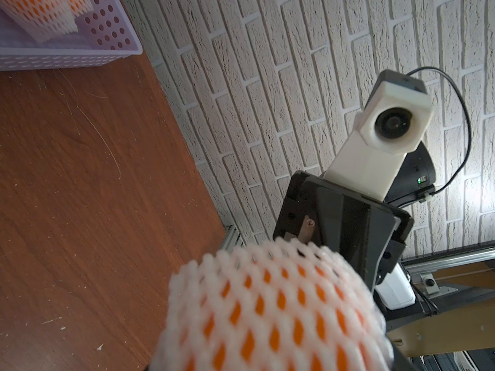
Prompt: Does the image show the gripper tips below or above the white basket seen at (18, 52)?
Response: below

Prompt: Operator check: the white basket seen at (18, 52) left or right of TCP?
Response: left

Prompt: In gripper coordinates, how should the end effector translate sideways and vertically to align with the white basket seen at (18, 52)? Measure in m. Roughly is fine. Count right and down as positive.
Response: (-0.25, -0.10)

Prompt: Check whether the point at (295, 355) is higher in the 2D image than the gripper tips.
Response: no

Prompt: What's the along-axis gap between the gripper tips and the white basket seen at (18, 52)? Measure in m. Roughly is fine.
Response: 0.19

